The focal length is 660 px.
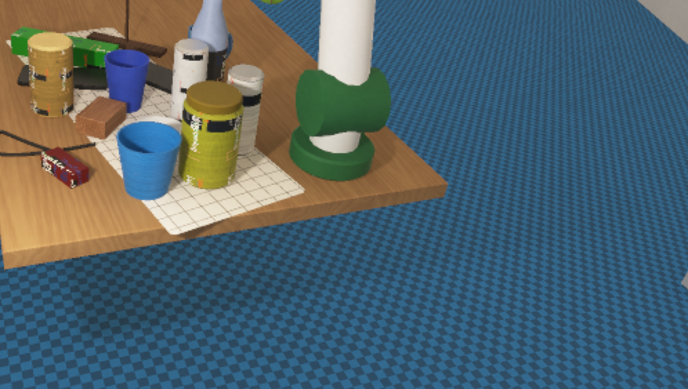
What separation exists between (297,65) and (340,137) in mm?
395

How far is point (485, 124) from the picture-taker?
8.796 feet

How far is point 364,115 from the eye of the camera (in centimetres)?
95.8

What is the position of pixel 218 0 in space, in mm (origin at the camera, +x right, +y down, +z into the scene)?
(-195, -305, 993)

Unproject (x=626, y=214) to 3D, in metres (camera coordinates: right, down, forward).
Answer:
(0.914, 0.056, 2.315)

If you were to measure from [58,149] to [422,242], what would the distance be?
1262 millimetres

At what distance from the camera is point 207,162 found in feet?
2.88

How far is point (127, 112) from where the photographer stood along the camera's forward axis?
1.04 m

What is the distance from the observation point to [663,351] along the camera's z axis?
5.892ft

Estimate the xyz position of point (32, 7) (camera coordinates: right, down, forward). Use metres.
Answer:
(-0.673, -0.406, 1.324)

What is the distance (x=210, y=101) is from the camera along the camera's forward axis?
843 mm

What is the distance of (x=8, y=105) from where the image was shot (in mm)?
989

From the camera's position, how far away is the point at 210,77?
3.444 ft

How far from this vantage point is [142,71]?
3.296 ft

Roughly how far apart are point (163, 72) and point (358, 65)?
0.42 m

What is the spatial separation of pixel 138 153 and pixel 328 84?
286 millimetres
